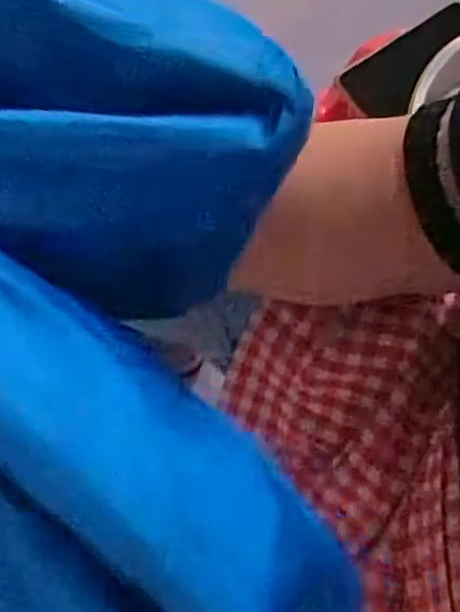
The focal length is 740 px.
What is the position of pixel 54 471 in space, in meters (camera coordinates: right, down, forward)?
(-0.035, 0.033, 0.155)

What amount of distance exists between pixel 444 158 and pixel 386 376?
132mm

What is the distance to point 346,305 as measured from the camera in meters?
0.425

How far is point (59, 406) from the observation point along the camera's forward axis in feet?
0.531

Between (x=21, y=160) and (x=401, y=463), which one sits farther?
(x=401, y=463)

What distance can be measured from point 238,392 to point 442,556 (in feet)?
0.503

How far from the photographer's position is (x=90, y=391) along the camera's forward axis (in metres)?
0.167

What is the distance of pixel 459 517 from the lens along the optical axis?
358mm

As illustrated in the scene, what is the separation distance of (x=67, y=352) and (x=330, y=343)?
0.929ft

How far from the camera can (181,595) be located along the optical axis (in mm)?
154

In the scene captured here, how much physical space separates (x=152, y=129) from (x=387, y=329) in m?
0.280

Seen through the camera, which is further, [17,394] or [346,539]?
[346,539]

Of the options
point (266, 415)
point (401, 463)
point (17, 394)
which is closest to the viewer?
point (17, 394)

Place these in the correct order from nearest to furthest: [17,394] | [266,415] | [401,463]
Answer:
[17,394] < [401,463] < [266,415]

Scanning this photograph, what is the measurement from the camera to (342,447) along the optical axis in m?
0.438

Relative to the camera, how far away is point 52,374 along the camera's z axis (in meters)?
0.164

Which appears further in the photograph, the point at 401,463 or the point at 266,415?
the point at 266,415

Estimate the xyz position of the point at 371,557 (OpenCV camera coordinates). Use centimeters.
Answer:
(7.4, 13.0, 41.6)

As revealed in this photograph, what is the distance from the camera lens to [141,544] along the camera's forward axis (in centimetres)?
15.6

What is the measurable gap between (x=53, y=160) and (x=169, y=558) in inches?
3.48

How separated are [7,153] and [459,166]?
0.255 meters

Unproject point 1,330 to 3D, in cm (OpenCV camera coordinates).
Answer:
(-4.9, 0.5, 16.0)

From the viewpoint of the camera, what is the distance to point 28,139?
162 mm
